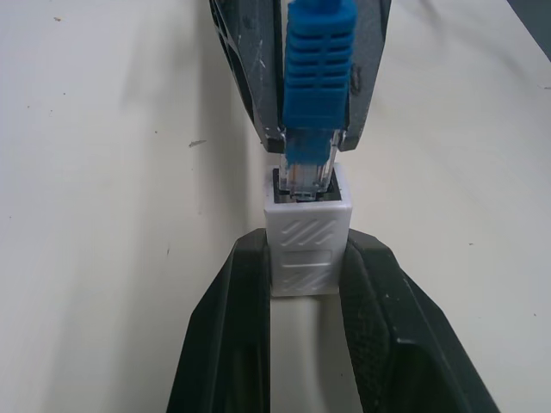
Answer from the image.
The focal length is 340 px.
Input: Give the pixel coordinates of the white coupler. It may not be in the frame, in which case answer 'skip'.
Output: [307, 237]
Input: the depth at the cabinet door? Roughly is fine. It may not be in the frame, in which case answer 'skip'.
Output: skip
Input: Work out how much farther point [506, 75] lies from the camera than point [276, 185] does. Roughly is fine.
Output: That's about 8 centimeters.
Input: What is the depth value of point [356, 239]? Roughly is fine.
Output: The camera is 8 centimeters from point [356, 239].
